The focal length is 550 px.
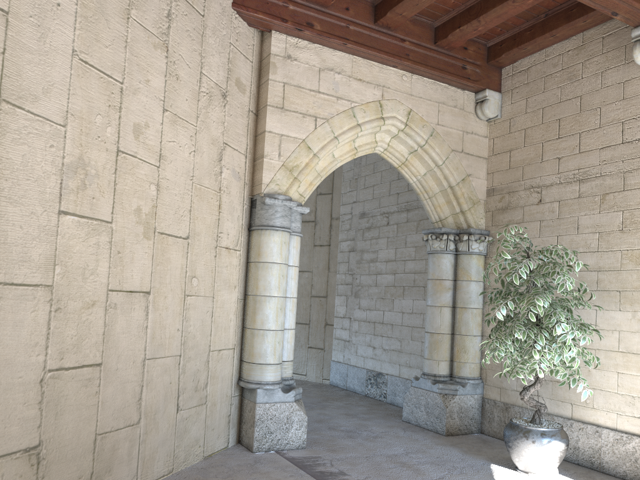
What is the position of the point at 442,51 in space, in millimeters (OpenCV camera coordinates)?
(1004, -1752, 4527)

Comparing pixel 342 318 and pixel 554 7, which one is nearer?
pixel 554 7

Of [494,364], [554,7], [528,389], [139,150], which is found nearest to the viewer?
[139,150]

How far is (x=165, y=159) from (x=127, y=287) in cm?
74

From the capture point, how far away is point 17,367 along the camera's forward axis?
85.4 inches

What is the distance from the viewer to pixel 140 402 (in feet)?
9.49

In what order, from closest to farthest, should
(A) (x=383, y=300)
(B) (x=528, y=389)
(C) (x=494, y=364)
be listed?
1. (B) (x=528, y=389)
2. (C) (x=494, y=364)
3. (A) (x=383, y=300)

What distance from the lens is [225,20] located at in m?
3.59

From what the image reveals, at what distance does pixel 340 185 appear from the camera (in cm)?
713

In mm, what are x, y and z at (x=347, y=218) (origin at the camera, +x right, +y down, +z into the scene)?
(348, -593, 6927)

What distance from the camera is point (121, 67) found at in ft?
8.77

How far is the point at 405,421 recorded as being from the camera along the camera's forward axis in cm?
497

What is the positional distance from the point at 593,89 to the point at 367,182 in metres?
2.95

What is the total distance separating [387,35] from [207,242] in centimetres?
217

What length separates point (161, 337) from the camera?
9.99ft

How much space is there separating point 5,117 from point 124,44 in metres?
0.83

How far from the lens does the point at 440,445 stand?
13.8ft

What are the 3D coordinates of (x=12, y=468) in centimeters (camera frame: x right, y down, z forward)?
(-120, 79, 217)

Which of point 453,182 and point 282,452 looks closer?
point 282,452

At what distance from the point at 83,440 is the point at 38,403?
13.6 inches

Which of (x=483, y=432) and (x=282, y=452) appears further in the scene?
(x=483, y=432)

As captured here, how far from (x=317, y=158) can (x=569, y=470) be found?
109 inches

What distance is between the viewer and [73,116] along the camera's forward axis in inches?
94.3
